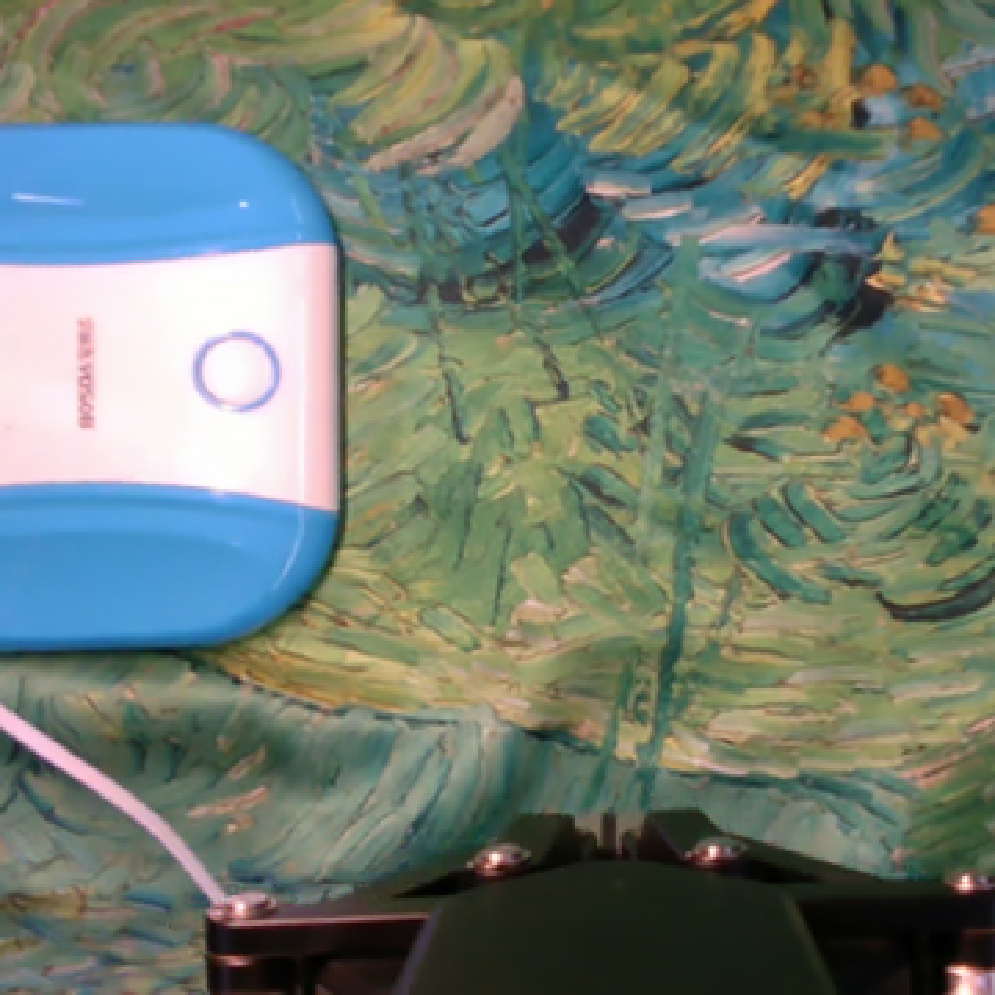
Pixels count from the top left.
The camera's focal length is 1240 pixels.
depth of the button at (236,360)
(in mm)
401 mm.
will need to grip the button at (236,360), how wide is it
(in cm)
2.6 cm.
